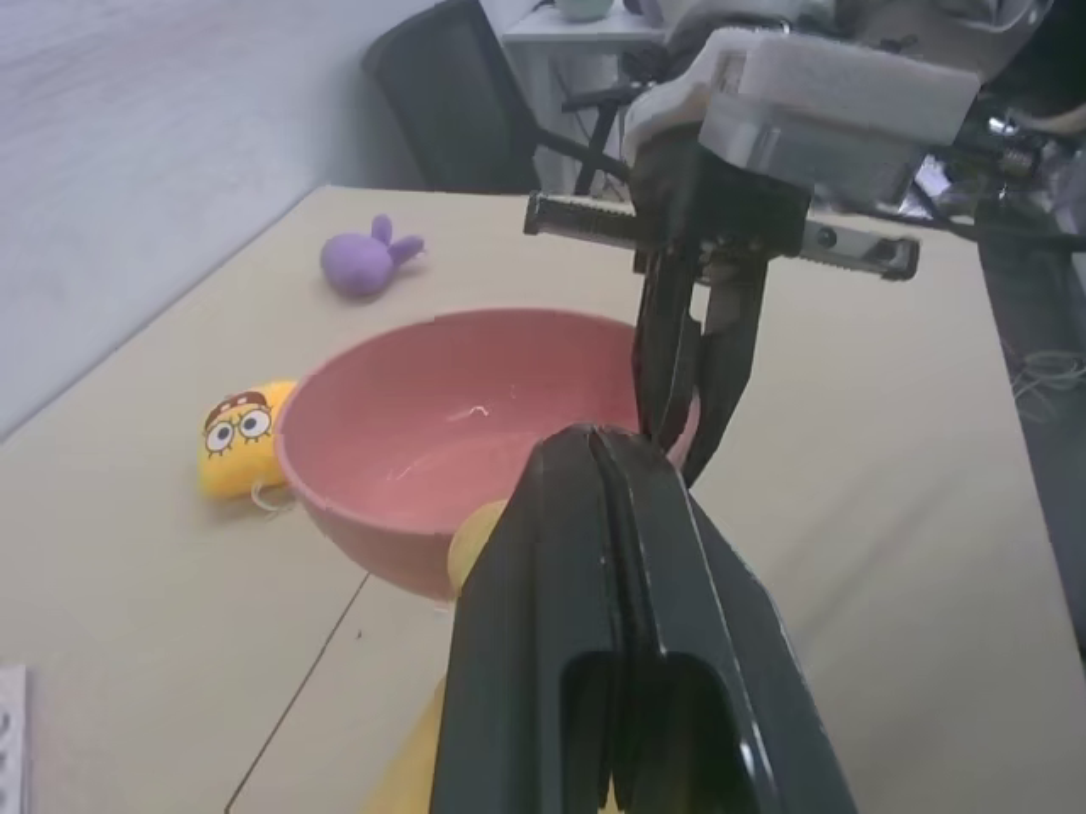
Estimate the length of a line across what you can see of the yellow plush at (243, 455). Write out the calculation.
Physical size: about 7.3 cm
Edges: (239, 497), (250, 389)
Size in the image = sqrt((250 - 239)^2 + (497 - 389)^2) = 109 px
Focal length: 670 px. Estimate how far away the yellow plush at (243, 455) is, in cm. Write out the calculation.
Distance = focal length * physical size / size in the image = 670 * 7.3 / 109 = 44.9 cm
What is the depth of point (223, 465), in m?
0.415
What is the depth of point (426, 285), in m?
0.626
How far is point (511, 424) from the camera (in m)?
0.269
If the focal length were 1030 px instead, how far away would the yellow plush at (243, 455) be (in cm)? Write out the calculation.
Distance = focal length * physical size / size in the image = 1030 * 7.3 / 109 = 69.0 cm
